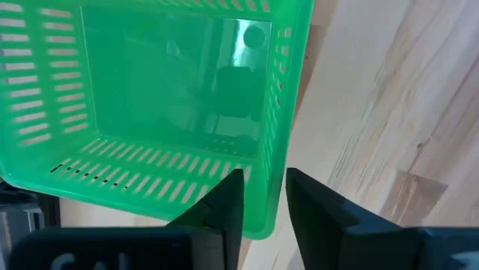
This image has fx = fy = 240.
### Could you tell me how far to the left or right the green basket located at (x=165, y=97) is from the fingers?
Just about 7.1 cm to the left.

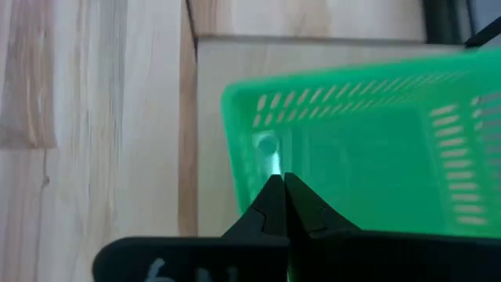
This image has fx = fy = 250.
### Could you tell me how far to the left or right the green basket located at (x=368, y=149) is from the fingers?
Just about 6.6 cm to the right.

